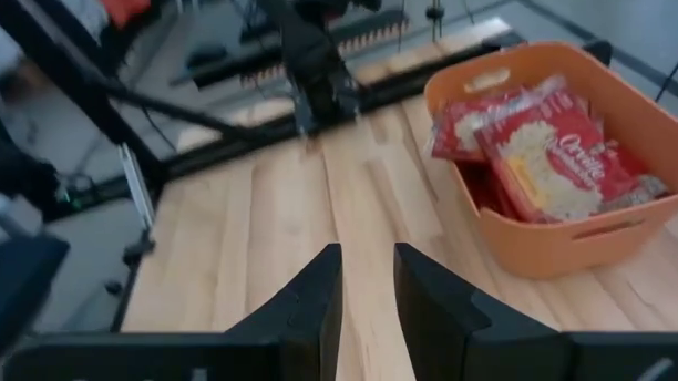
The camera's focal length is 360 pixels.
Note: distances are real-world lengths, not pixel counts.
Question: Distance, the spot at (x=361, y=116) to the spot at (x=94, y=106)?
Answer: 17.8 in

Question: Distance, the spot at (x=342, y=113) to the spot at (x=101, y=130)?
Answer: 16.4 in

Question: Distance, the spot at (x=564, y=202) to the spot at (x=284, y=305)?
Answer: 14.4 in

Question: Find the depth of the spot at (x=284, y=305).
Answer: 2.7 in

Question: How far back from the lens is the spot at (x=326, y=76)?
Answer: 24.5 in

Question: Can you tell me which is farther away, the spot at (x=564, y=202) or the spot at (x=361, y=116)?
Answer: The spot at (x=361, y=116)

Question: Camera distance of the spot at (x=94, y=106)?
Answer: 22.9 in

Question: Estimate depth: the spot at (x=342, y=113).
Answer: 26.1 in

